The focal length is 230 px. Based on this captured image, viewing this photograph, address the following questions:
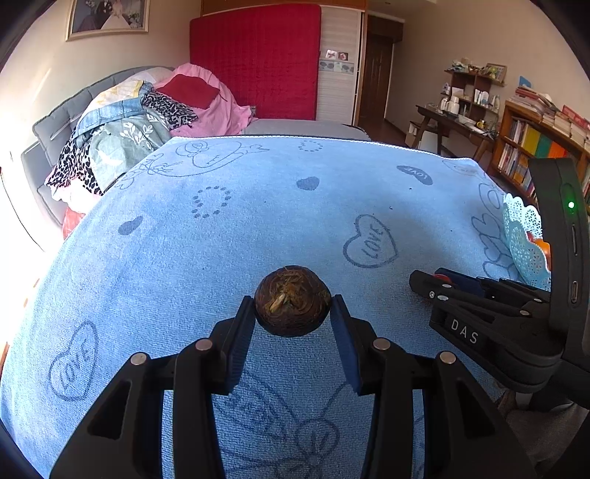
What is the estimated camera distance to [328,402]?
4.52 inches

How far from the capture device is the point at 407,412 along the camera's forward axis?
0.04 meters

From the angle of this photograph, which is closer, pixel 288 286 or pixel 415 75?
pixel 288 286

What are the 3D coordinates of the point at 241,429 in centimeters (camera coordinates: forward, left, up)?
(9.8, 3.0, -11.0)

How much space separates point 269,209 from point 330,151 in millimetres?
230

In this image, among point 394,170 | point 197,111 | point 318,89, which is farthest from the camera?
point 318,89

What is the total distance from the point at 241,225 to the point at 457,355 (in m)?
0.23

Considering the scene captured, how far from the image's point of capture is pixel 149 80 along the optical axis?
1167 millimetres

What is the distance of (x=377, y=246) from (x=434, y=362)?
6.38 inches

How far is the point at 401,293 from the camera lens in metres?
0.18

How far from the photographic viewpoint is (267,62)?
2163mm

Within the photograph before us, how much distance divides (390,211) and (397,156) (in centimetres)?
23.7

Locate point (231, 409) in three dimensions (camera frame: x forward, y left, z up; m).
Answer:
(0.107, 0.037, -0.100)

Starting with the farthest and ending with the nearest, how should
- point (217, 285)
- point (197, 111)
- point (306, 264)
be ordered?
point (197, 111), point (306, 264), point (217, 285)

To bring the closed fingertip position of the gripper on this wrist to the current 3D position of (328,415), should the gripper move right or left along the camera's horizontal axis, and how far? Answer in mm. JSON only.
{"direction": "right", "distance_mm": 22}

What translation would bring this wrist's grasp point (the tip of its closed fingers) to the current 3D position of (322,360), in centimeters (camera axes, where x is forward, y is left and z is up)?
(0.5, -2.0, -4.3)

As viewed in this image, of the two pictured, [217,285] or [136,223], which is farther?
[136,223]

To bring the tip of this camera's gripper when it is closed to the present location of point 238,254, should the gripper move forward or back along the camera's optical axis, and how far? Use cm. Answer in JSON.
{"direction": "forward", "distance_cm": 6.8}

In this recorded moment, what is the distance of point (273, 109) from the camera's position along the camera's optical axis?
101.00 inches

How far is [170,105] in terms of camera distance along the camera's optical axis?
952 millimetres

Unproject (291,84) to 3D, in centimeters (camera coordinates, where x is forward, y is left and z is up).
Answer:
(235.3, 1.9, 199.3)

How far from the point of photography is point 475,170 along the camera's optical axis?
0.41 metres

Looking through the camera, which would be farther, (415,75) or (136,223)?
(415,75)

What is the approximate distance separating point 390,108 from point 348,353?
544.3 centimetres

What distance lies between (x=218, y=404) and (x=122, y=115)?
3.717 ft

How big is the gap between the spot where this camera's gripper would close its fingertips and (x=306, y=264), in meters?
0.07

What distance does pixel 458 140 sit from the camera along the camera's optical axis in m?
1.86
